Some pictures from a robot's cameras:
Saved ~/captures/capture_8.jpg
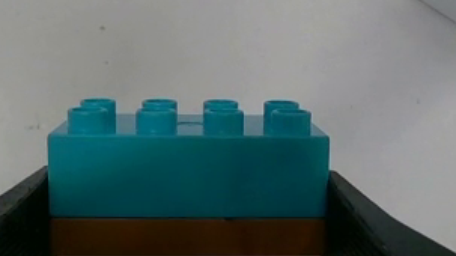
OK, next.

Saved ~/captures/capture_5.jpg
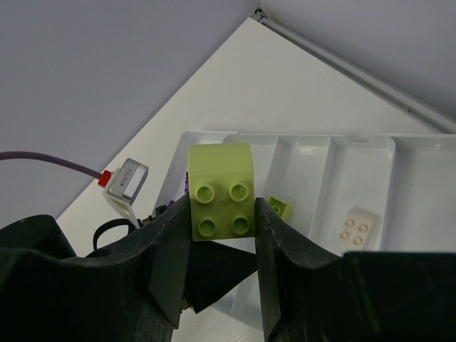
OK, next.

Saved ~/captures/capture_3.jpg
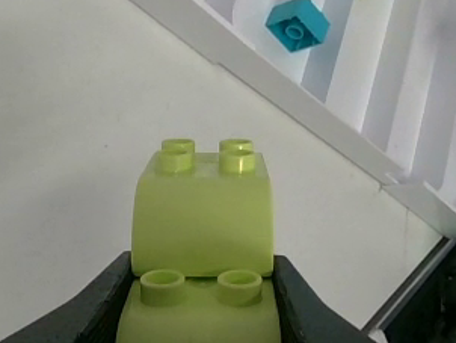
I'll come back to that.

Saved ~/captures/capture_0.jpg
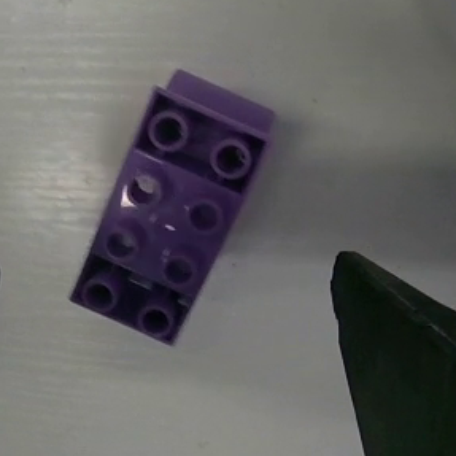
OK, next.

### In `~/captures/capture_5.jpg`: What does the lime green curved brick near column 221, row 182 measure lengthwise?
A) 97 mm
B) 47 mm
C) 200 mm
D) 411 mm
B) 47 mm

